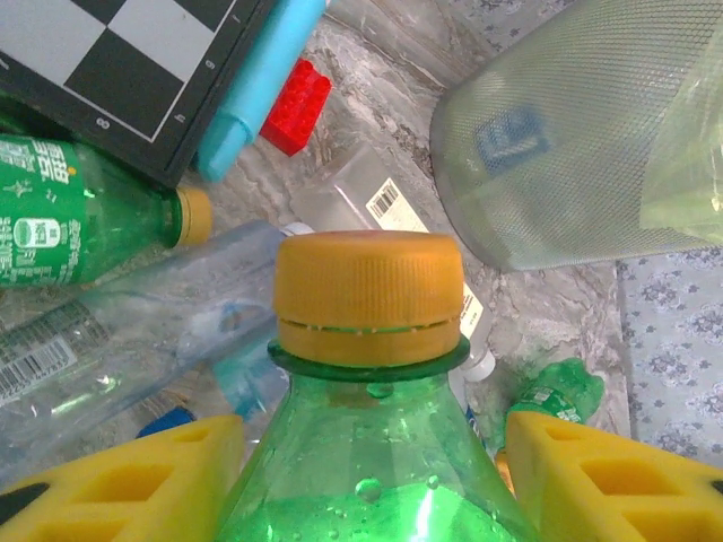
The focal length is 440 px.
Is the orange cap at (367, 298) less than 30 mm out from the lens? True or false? false
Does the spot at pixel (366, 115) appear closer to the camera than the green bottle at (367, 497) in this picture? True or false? false
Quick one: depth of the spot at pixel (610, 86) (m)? 0.293 m.
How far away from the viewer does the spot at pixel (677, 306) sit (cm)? 67.0 cm or so.
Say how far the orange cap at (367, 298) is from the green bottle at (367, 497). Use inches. It comes to 1.1 in.
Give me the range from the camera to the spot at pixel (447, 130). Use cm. Estimated at 41.1 cm.
